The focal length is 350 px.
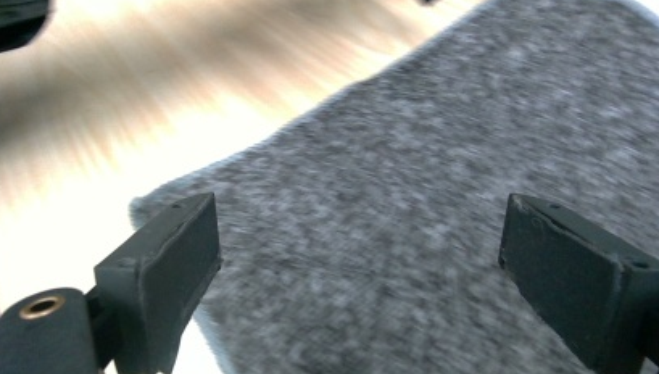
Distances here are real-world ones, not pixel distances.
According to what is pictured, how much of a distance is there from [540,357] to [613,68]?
16.8cm

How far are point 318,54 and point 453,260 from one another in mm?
150

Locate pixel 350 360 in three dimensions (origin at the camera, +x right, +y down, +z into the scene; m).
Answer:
(0.008, 0.065, 0.131)

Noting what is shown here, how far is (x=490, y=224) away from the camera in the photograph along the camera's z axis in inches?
6.05

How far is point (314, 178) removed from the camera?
0.17 meters

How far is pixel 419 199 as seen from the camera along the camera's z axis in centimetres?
16.3

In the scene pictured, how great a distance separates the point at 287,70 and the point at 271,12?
6.3 centimetres

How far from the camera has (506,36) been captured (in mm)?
216

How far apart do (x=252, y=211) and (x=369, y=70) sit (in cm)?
11.1

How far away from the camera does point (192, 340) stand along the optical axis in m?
0.14

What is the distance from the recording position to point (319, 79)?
0.689ft

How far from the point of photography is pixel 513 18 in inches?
8.81

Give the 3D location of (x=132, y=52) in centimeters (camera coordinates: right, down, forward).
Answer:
(-13.4, -9.2, 23.7)

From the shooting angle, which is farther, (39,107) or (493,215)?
(39,107)

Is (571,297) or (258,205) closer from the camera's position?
(571,297)

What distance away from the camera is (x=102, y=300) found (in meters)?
0.06

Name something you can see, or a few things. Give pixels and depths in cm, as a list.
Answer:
- cloth (440, 139): 18.0 cm

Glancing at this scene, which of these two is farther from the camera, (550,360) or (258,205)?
(258,205)
